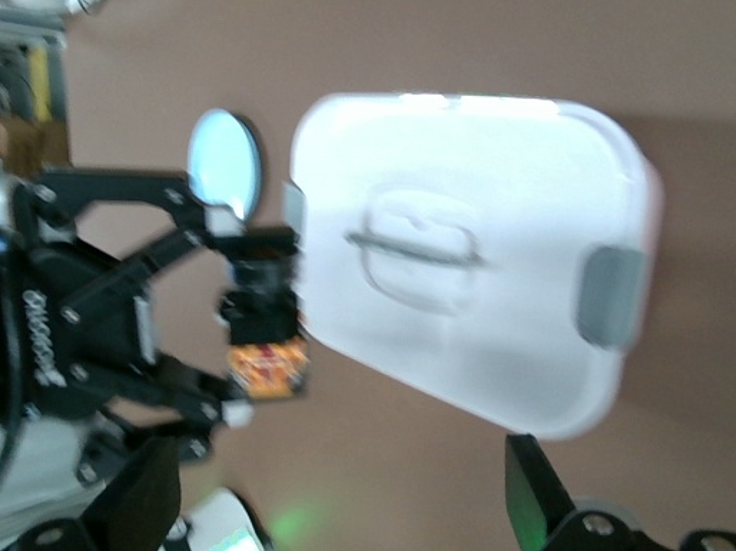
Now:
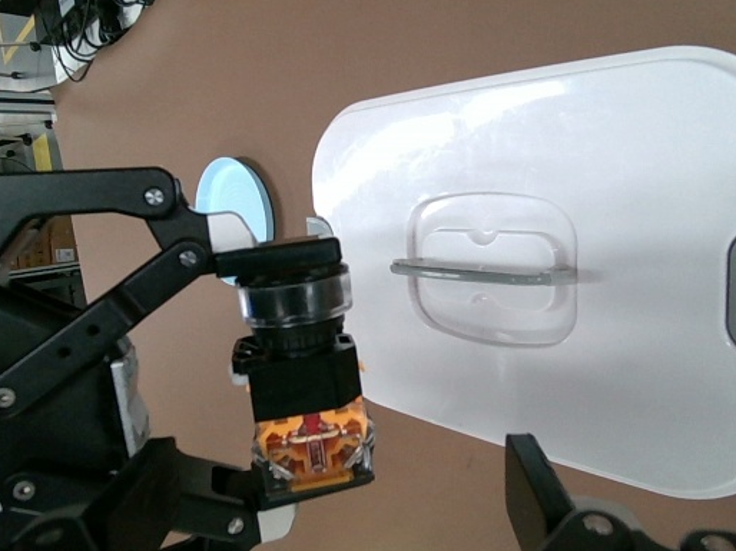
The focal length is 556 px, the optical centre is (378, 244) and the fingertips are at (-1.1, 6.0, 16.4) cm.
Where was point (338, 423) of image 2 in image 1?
[285, 357]
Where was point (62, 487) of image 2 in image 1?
[103, 374]
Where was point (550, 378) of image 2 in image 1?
[455, 340]
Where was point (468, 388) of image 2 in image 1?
[395, 341]
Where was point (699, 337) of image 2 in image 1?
[556, 321]
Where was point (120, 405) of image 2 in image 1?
[143, 329]
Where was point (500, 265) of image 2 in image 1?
[430, 247]
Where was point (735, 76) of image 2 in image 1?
[602, 134]
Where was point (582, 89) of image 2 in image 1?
[501, 122]
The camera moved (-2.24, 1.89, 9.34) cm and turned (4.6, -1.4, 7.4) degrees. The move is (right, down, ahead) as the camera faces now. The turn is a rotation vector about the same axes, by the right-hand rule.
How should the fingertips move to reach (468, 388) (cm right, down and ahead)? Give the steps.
Match in image 1: (395, 341)
Lens distortion: small
Without the rotation = (395, 341) rotated by (-4.6, 1.4, -7.4) degrees = (424, 384)
Disparity in x = 424 - 468 = -44 px
Pixels from centre = 424 - 378 = 46 px
Depth = (focal length * move right - pixels from centre * move ahead) / disparity = (556 * (-2.24) - 46 * 9.34) / (-44) = (-1245.44 - 429.64) / (-44) = -1675.08 / (-44) = 38.1 cm
Right of the camera = (x - centre x) * depth / focal length = (468 - 378) * 38.1 / 556 = 6.2 cm
Down from the camera = (y - centre y) * depth / focal length = (388 - 244) * 38.1 / 556 = 9.9 cm
Offset = (right, down, depth) - fingertips = (6.2, 9.9, 38.1) - (-1.1, 6.0, 16.4) = (7.3, 3.9, 21.7) cm
Would the fingertips close on that exact spot? no
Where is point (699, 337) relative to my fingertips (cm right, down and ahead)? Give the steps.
Match in image 1: (556, 321)
Lens distortion: small
Without the rotation = (556, 321) rotated by (-4.6, 1.4, -7.4) degrees = (585, 343)
Disparity in x = 585 - 699 = -114 px
Pixels from centre = 585 - 378 = 207 px
Depth = (focal length * move right - pixels from centre * move ahead) / disparity = (556 * (-2.24) - 207 * 9.34) / (-114) = (-1245.44 - 1933.38) / (-114) = -3178.82 / (-114) = 27.9 cm
Right of the camera ≈ 16.3 cm
Down from the camera ≈ 4.7 cm
Offset = (right, down, depth) - fingertips = (16.3, 4.7, 27.9) - (-1.1, 6.0, 16.4) = (17.4, -1.3, 11.5) cm
Would the fingertips close on that exact spot? no
